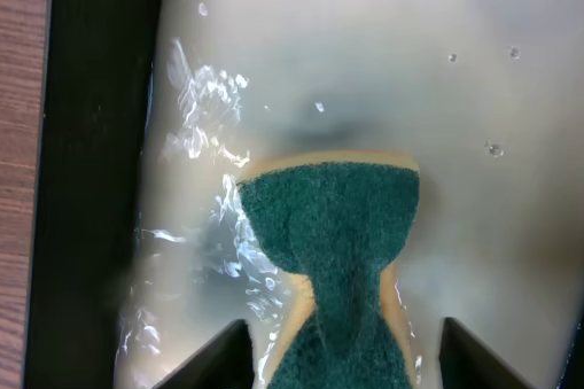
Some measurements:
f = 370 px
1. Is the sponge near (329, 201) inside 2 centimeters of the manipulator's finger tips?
no
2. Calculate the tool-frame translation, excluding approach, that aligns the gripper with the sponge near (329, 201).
left: 0.4 centimeters, up: 2.9 centimeters
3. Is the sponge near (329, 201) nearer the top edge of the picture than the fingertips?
yes
